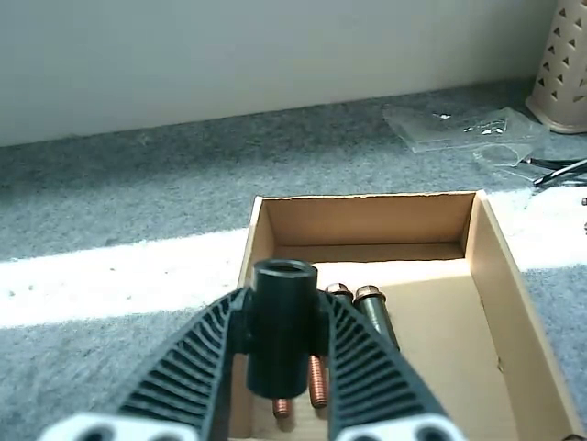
Which is further off, the cardboard box located at (367, 220) or the black sleeve located at (282, 340)? The cardboard box
Depth of the surface at (355, 285) from the viewer? Measure in inches. About 11.2 inches
What's the depth to the surface at (30, 196)? Measure in inches. About 15.2 inches
What is the distance between the camera and the surface at (477, 394)? Measure in inches. About 9.0 inches
distance the cardboard box located at (367, 220) and the black sleeve located at (282, 340)
Measure in inches. About 7.4 inches
For the log: distance between the surface at (179, 366) and the surface at (355, 285)? Measure in inches. About 8.1 inches
